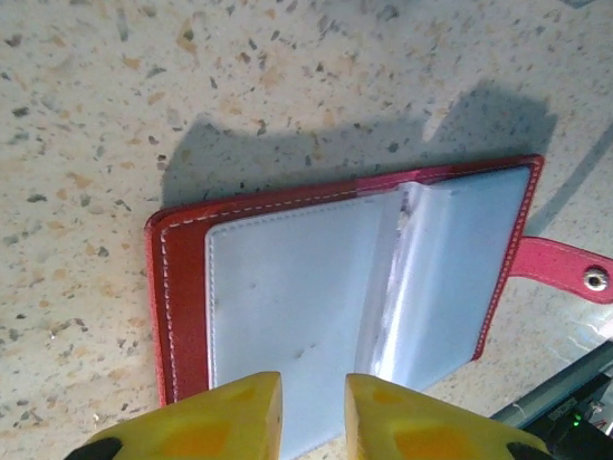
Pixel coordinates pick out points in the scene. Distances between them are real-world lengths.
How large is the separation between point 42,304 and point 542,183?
196 millimetres

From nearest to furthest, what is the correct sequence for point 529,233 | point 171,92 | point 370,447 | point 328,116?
point 370,447 → point 171,92 → point 328,116 → point 529,233

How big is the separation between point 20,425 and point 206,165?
73 mm

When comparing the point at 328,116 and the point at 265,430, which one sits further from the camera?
the point at 328,116

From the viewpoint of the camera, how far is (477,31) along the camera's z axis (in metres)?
0.130

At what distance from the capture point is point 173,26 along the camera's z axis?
82mm

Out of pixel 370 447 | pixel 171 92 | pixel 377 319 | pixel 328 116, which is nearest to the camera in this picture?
pixel 370 447

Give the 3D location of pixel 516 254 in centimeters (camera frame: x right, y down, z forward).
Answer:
(9.8, 1.1, 20.2)

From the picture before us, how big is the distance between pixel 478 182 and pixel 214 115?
95 mm

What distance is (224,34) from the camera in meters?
0.088

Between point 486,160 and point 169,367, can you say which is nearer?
point 169,367

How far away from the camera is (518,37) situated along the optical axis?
14.3 centimetres

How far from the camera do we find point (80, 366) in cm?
10.0

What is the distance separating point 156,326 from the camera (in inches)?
3.91

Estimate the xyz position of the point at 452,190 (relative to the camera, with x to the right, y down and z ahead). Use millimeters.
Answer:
(47, -13, 140)

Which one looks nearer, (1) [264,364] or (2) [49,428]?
(2) [49,428]

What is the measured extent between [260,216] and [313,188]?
19mm

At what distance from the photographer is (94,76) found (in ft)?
0.257

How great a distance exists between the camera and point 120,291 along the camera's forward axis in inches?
3.87

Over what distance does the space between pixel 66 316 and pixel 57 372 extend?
0.049 ft

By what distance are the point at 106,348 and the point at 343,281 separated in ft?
0.214

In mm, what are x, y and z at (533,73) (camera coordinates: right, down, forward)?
(82, -56, 156)

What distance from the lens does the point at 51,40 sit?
0.238 feet
